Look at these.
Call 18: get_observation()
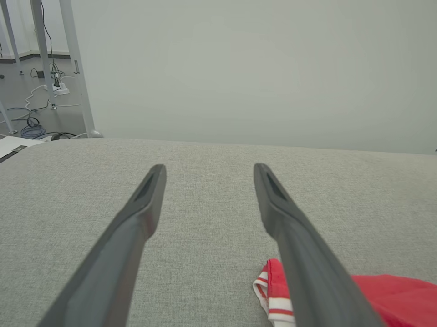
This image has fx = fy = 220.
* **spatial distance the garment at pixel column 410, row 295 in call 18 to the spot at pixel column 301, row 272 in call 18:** 227 mm
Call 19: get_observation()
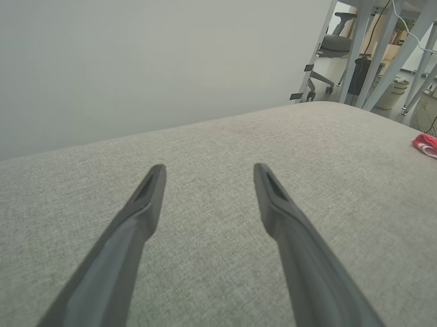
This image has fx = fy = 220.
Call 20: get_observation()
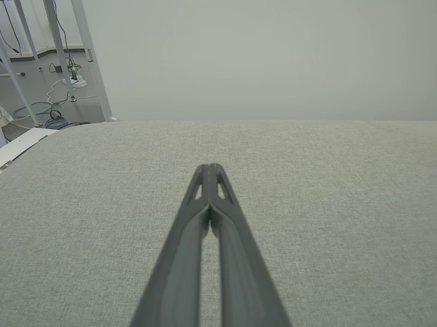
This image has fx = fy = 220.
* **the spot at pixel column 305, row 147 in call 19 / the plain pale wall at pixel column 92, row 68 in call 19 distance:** 360 mm
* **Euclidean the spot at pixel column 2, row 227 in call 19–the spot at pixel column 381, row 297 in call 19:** 214 mm
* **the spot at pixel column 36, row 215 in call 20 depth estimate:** 252 mm
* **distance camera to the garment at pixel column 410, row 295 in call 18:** 208 mm
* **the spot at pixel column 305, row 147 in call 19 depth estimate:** 265 mm
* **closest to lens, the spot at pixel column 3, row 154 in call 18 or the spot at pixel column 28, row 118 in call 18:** the spot at pixel column 3, row 154 in call 18
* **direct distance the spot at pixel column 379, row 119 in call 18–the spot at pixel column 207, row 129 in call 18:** 525 mm
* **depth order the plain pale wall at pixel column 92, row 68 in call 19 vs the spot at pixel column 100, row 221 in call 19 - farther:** the plain pale wall at pixel column 92, row 68 in call 19
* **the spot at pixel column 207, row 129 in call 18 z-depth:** 691 mm
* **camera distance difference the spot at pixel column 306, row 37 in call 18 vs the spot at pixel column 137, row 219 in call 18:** 481 mm
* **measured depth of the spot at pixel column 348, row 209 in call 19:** 180 mm
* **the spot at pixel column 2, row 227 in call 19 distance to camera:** 115 mm
